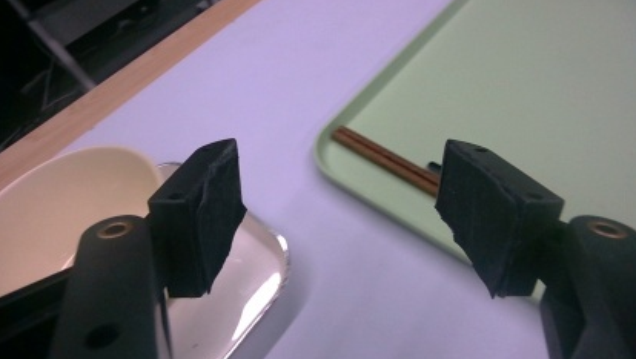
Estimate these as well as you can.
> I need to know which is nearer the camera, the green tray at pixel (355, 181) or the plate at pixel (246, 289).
the plate
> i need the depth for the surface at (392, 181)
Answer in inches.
9.2 in
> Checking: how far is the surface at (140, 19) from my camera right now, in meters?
1.625 m
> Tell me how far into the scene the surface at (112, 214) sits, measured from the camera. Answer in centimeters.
23.5 cm
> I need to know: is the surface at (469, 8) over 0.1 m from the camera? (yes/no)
yes
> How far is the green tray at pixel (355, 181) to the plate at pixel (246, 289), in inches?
4.1 in
